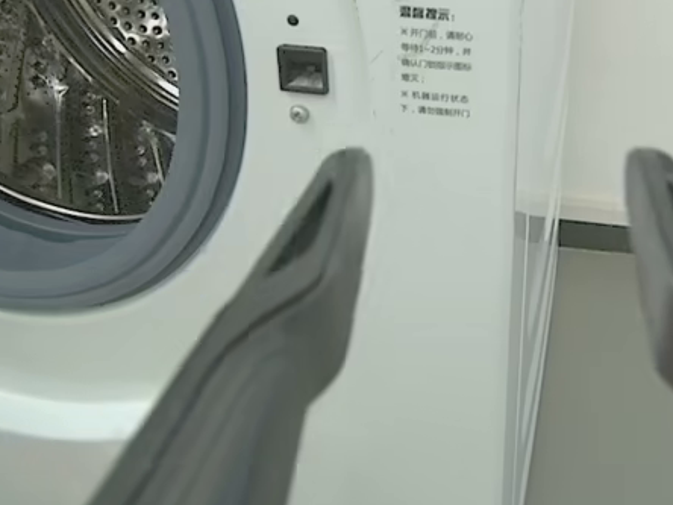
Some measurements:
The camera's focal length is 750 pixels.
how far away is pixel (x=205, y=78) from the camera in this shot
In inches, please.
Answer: 14.1 in
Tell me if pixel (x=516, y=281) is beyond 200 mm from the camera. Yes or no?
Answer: yes
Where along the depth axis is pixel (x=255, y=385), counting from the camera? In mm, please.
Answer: 85 mm
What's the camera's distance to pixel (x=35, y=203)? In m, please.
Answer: 0.575 m
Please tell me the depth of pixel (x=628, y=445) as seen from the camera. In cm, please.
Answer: 75.2 cm
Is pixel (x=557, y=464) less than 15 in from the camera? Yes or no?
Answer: no
